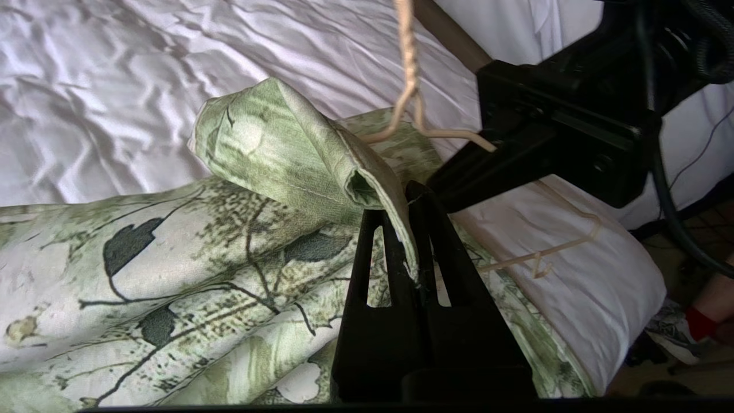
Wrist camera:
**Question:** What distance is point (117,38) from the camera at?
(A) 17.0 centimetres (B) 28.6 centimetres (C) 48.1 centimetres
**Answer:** (C) 48.1 centimetres

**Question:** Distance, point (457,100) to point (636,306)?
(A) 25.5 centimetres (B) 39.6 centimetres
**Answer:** (B) 39.6 centimetres

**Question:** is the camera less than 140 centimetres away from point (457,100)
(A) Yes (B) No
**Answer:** (A) Yes

